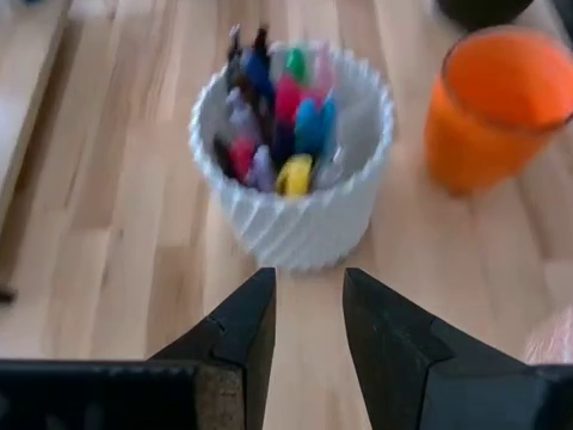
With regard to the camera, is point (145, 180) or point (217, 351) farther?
point (145, 180)

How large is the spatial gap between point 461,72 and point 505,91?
0.043m

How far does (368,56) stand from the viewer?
1.338 feet

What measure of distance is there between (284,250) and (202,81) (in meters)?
0.239

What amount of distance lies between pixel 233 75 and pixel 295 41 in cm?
23.0

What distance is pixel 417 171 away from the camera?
0.343m

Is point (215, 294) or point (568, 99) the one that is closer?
point (568, 99)

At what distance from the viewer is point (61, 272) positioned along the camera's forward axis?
1.064ft

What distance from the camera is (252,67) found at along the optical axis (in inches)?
8.75

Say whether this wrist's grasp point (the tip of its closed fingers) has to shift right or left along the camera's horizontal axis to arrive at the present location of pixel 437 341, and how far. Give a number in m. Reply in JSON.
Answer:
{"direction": "right", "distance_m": 0.018}

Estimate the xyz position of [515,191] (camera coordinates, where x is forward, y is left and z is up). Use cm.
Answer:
(32.8, -19.3, 2.0)

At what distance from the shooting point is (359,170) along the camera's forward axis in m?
0.223

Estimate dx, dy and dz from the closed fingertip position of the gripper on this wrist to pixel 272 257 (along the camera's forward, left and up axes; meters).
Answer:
(0.174, 0.018, -0.011)

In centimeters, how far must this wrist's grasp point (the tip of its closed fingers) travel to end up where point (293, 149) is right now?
10.5

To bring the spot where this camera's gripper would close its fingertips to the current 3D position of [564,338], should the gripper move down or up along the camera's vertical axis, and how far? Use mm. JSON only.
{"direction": "down", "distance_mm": 48}

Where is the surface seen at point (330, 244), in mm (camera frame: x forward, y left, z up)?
(260, -29, -20)

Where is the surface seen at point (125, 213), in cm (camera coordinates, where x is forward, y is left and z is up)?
(34.5, 14.5, 0.2)

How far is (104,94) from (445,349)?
0.440 metres

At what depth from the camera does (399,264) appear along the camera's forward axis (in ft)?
1.009

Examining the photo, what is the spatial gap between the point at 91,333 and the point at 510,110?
1.221ft

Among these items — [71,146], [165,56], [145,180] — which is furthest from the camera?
[165,56]

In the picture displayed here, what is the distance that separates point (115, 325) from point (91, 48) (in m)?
0.328

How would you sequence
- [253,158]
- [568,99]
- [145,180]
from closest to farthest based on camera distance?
[253,158] < [568,99] < [145,180]

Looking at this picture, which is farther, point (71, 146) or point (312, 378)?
point (71, 146)

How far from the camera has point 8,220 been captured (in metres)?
0.351

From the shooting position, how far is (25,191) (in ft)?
1.193

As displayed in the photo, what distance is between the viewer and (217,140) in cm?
23.9
